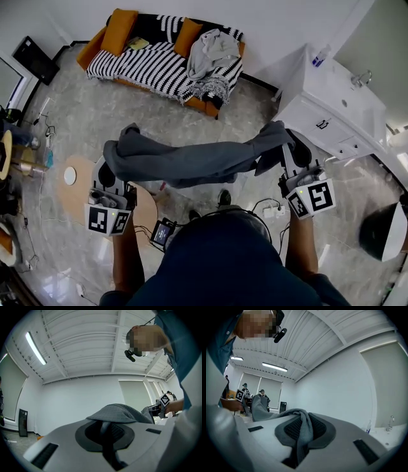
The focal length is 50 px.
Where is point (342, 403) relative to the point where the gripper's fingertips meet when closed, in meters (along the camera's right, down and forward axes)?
(0.802, 0.265, 0.815)

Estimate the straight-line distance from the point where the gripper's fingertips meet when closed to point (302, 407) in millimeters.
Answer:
2380

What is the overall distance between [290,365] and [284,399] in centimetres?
242.2

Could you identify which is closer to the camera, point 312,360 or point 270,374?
point 312,360

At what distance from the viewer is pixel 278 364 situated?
2.016 metres

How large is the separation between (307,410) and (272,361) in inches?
111.60

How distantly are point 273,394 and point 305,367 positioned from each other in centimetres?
291.0

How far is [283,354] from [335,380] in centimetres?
206.6

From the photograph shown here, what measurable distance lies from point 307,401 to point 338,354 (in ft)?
6.883

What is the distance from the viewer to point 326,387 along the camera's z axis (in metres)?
1.407

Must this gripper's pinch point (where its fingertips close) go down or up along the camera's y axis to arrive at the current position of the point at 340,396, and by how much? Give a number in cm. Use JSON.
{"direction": "down", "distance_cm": 10.5}

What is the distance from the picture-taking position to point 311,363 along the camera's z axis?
1940 mm

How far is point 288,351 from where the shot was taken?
54.99 inches

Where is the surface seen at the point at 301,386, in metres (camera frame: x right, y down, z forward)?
(-0.335, -0.188, 2.851)

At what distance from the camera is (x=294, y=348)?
1299 millimetres

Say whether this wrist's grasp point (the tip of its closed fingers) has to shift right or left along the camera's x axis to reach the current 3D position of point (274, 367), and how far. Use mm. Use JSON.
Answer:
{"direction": "left", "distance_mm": 1447}

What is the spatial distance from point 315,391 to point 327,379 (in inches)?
24.02

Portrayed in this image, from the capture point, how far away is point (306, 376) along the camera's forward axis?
261.9cm

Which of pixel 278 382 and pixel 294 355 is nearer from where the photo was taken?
pixel 294 355

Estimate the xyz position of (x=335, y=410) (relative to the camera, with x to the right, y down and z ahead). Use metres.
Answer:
(0.695, 0.507, 1.019)

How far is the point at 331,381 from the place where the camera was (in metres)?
1.284

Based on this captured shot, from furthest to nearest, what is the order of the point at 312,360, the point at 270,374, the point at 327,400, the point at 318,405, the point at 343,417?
the point at 270,374
the point at 312,360
the point at 318,405
the point at 327,400
the point at 343,417

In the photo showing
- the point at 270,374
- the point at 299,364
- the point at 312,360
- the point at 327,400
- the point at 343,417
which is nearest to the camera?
the point at 343,417

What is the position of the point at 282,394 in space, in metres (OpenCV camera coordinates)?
(-1.843, 0.375, 3.246)

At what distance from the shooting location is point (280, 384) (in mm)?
3418

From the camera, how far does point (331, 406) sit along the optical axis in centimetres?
113.2
